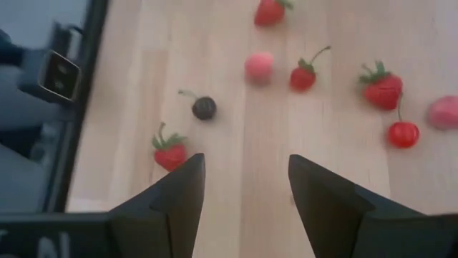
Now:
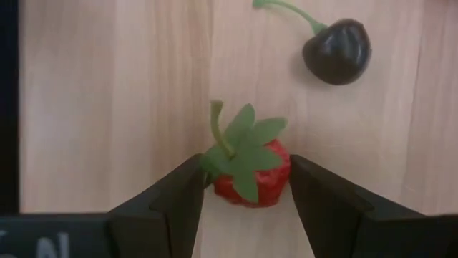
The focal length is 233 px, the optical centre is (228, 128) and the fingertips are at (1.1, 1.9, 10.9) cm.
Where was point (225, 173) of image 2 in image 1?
[161, 148]
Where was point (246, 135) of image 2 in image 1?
[173, 139]
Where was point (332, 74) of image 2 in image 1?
[202, 116]
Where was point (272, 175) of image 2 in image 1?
[177, 148]
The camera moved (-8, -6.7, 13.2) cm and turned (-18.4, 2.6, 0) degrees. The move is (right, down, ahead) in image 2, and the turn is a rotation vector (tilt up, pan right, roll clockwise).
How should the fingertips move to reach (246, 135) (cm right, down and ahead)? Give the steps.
Match in image 1: (173, 139)
Lens distortion: small
Corrected for the turn = (173, 139) rotated by (18.4, -2.6, 0) degrees = (159, 62)
Parallax in x = 159 - 246 = -87 px
Pixels from centre = 159 - 228 = -69 px
Depth = (focal length · move right - pixels from centre · move ahead) / parallax = (233 · (-8) - (-69) · 13.2) / (-87) = (-1864 - (-910.8)) / (-87) = -953.2 / (-87) = 11.0 cm
Right of the camera = (x - centre x) · depth / focal length = (246 - 228) · 11.0 / 233 = 0.8 cm
Down from the camera = (y - centre y) · depth / focal length = (135 - 128) · 11.0 / 233 = 0.3 cm
Offset = (right, down, depth) - fingertips = (0.8, 0.3, 11.0) - (1.1, 1.9, 10.9) = (-0.3, -1.6, 0.1) cm
Is that point where the fingertips would close? maybe
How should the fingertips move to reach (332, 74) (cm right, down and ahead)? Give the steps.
Match in image 1: (202, 116)
Lens distortion: small
Corrected for the turn = (202, 116) rotated by (18.4, -2.6, 0) degrees = (189, 37)
Parallax in x = 189 - 332 = -143 px
Pixels from centre = 189 - 228 = -39 px
Depth = (focal length · move right - pixels from centre · move ahead) / parallax = (233 · (-8) - (-39) · 13.2) / (-143) = (-1864 - (-514.8)) / (-143) = -1349.2 / (-143) = 9.4 cm
Right of the camera = (x - centre x) · depth / focal length = (332 - 228) · 9.4 / 233 = 4.2 cm
Down from the camera = (y - centre y) · depth / focal length = (74 - 128) · 9.4 / 233 = -2.2 cm
Offset = (right, down, depth) - fingertips = (4.2, -2.2, 9.4) - (1.1, 1.9, 10.9) = (3.1, -4.1, -1.5) cm
Is that point where the fingertips would close? no
